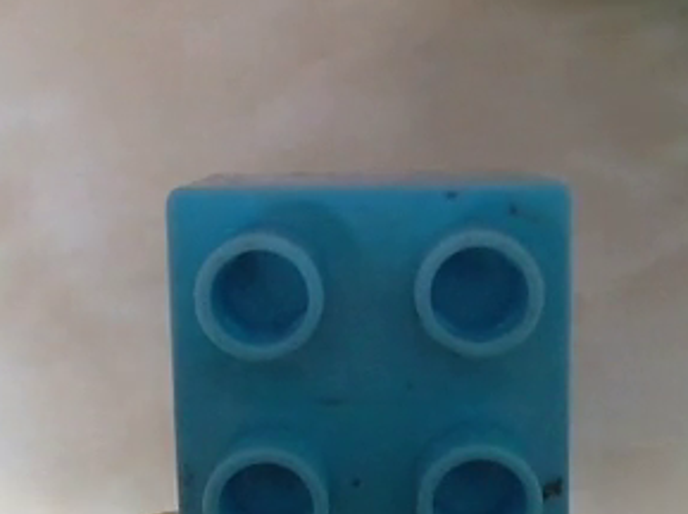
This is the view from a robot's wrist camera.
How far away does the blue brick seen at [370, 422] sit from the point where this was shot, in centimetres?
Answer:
Roughly 7.3 cm.
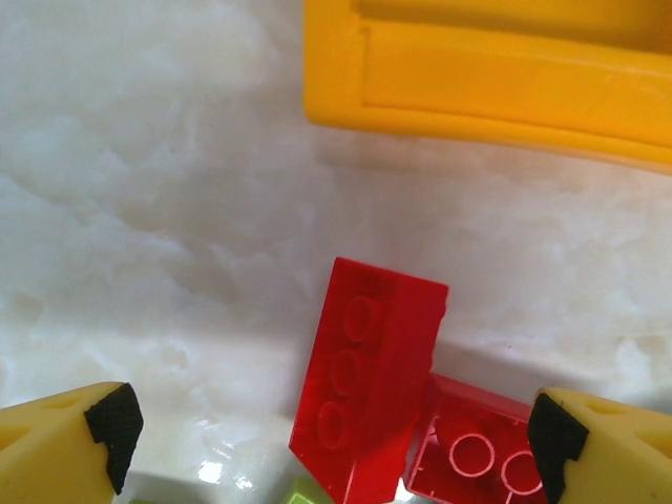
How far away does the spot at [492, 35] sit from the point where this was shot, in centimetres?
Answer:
Roughly 9.7 cm.
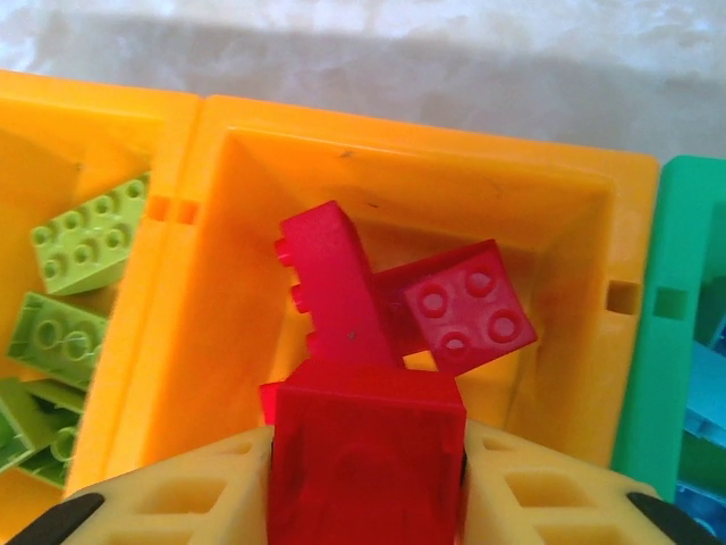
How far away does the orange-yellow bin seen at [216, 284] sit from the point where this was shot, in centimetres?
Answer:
Roughly 12.9 cm.
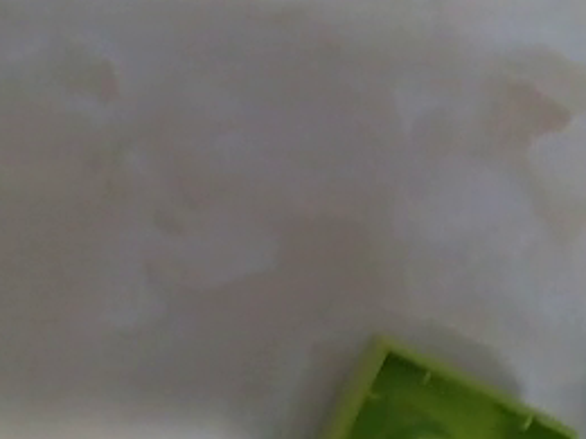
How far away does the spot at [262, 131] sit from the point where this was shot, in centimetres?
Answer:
Roughly 13.5 cm.
